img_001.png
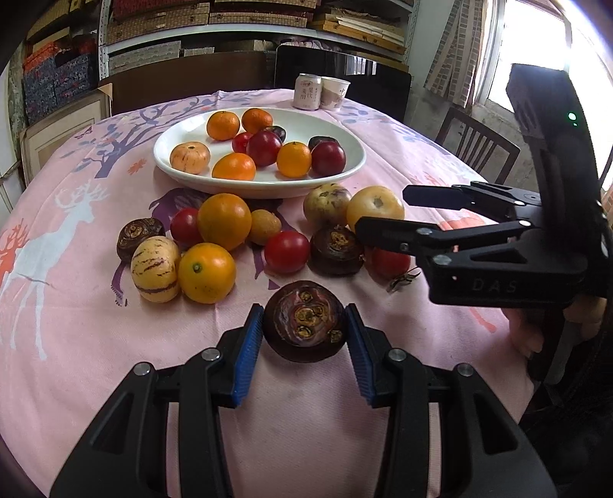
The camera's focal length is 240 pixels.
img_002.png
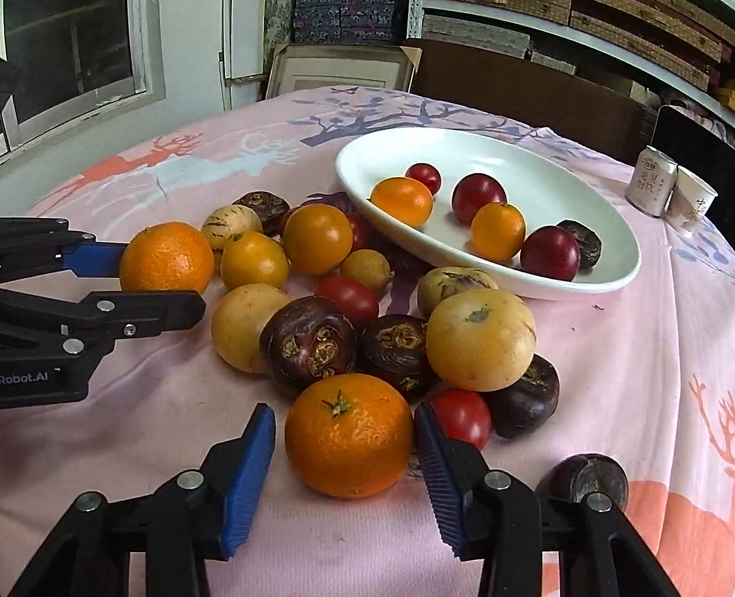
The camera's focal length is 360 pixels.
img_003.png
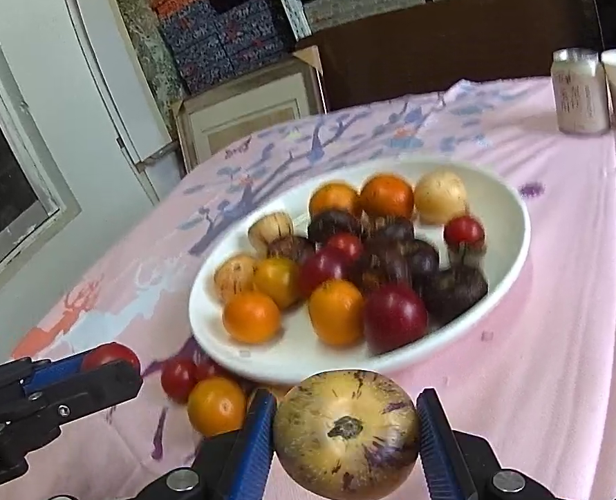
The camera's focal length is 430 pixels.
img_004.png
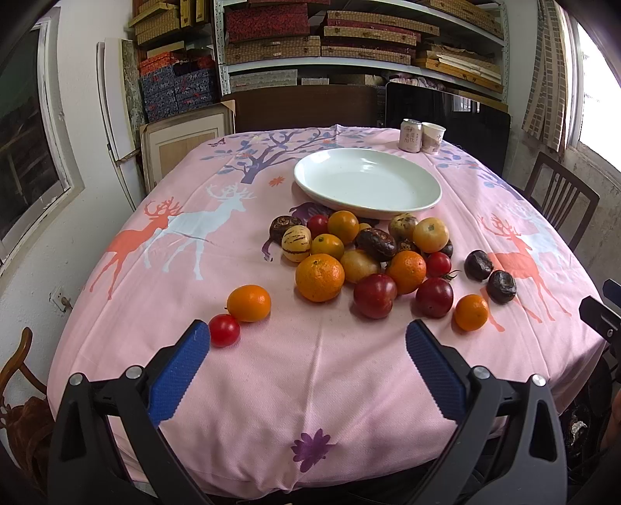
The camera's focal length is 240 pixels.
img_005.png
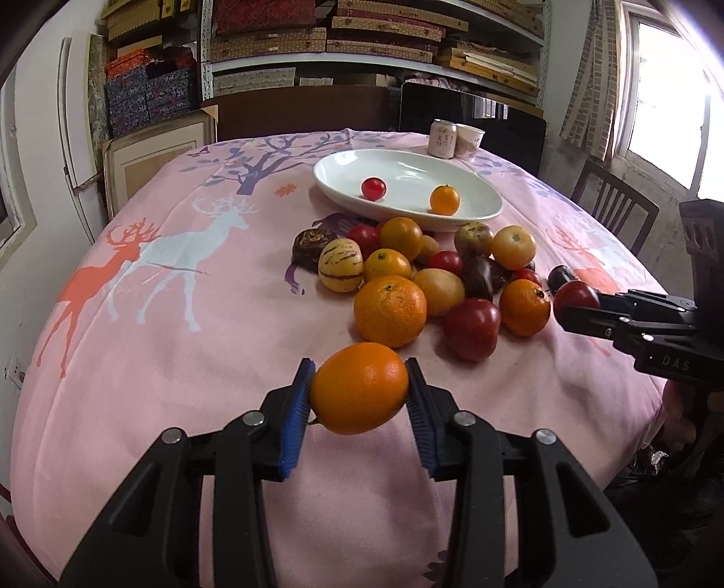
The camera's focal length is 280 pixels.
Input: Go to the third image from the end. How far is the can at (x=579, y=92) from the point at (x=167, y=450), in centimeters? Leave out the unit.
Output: 50.2
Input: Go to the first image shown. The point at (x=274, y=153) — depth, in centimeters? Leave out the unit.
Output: 23.2
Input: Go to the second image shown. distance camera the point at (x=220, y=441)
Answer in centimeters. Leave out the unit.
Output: 12.8
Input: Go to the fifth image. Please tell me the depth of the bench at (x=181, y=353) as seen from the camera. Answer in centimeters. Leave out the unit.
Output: 15.6
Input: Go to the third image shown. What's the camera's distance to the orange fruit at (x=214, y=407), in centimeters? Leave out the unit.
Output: 22.8
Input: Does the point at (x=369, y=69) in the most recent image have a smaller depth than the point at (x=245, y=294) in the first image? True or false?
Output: False.
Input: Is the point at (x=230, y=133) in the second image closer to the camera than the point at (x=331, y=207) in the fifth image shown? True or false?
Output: False.
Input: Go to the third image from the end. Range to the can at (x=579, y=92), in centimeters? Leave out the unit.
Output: 36.8
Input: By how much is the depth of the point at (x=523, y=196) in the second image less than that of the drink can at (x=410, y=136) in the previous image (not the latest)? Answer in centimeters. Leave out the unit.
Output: 23.6
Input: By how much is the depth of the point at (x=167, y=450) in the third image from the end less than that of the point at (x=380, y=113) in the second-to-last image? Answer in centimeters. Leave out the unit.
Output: 93.2
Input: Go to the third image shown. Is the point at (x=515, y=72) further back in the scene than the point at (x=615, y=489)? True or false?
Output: True.
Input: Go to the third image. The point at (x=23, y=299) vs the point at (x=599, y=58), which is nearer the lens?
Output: point at (x=599, y=58)
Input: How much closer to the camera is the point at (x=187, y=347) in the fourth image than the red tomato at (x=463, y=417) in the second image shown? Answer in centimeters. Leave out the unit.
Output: 3.4
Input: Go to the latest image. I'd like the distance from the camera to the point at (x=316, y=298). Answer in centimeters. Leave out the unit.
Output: 21.2
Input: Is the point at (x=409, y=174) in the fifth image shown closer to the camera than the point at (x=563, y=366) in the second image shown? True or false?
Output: False.
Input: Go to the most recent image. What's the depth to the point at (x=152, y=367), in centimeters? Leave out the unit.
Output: 14.3
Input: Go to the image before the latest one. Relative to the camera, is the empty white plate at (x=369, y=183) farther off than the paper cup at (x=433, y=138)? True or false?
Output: False.
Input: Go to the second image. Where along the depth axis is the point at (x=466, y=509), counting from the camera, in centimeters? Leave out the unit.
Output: 6.7
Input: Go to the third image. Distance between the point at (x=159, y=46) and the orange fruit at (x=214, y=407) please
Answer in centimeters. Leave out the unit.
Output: 175.2
